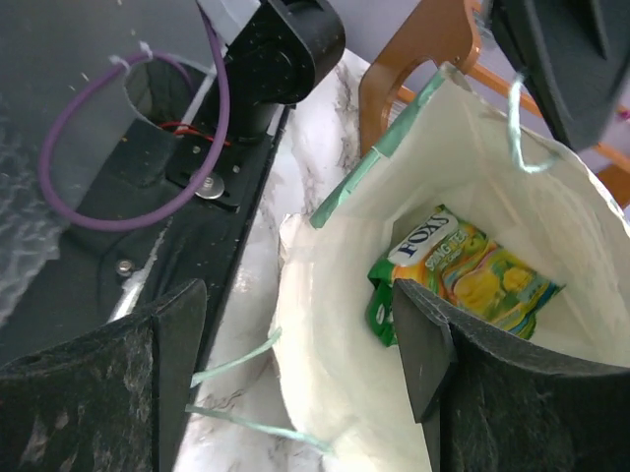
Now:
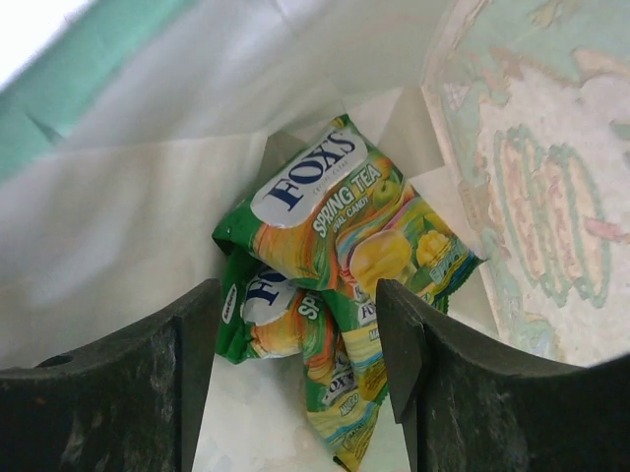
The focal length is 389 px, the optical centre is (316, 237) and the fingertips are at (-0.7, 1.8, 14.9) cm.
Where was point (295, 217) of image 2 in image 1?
[413, 261]
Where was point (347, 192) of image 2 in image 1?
[446, 246]
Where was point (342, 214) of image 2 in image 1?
[444, 260]
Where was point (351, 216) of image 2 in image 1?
[451, 261]
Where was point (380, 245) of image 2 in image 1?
[475, 279]
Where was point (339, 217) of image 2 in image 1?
[442, 262]
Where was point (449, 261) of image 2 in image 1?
[533, 288]
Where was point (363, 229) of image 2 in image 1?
[461, 269]
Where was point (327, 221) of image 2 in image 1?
[434, 263]
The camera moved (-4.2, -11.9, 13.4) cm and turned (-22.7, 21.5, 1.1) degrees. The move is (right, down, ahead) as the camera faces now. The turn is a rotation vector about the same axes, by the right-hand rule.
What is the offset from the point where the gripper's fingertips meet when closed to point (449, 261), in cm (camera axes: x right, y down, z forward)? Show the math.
In image 1: (533, 288)
Lens distortion: small
With the camera's turn undone = (533, 288) rotated by (22.7, -21.5, -1.1) degrees = (370, 130)
Parallax in y = 130 - 261 = -131 px
Pixels from centre = 130 - 237 = -107 px
Depth = (focal length * move down - pixels from centre * move ahead) / parallax = (389 * (-11.9) - (-107) * 13.4) / (-131) = (-4629.1 - (-1433.8)) / (-131) = -3195.3 / (-131) = 24.4 cm
Right of the camera = (x - centre x) * depth / focal length = (449 - 316) * 24.4 / 389 = 8.3 cm
Down from the camera = (y - centre y) * depth / focal length = (261 - 237) * 24.4 / 389 = 1.5 cm
Offset = (right, down, depth) - fingertips = (8.3, 1.5, 24.4) - (-0.7, 1.8, 14.9) = (9.0, -0.3, 9.5) cm
Between the fingers? no
